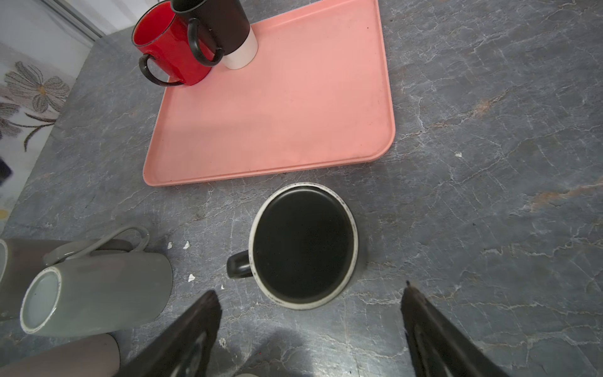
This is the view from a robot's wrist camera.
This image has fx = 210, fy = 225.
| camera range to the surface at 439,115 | 0.240 m |
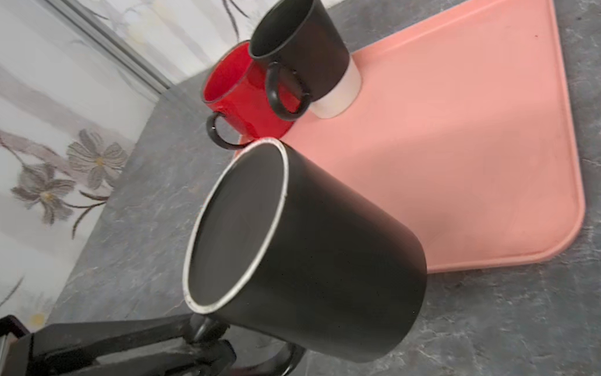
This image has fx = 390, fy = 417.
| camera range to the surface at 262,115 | 0.474 m |
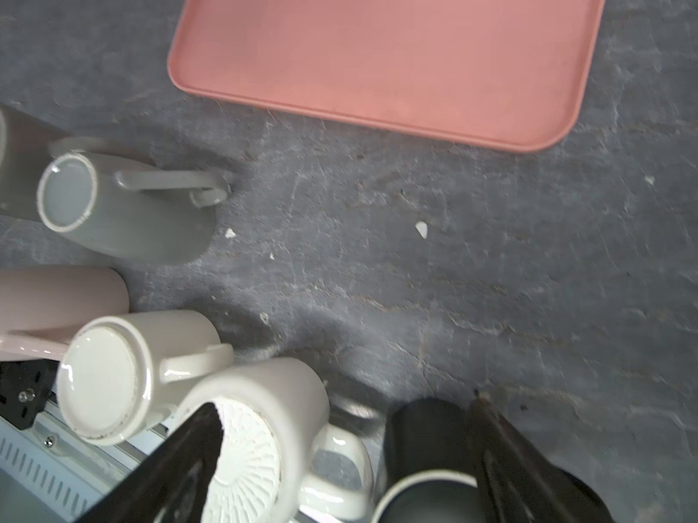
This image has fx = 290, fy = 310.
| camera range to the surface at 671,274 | 0.212 m |
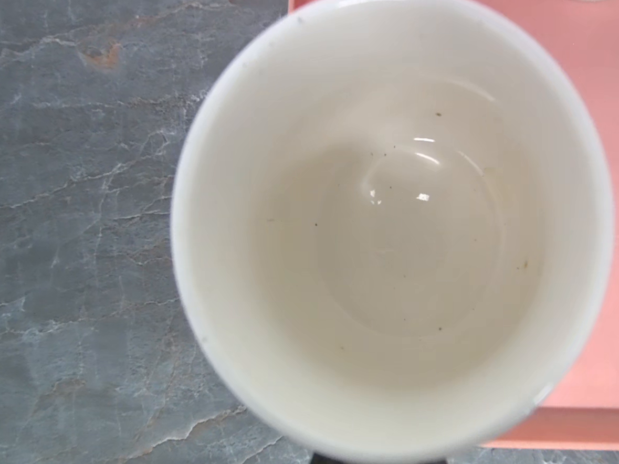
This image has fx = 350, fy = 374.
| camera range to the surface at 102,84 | 0.199 m |
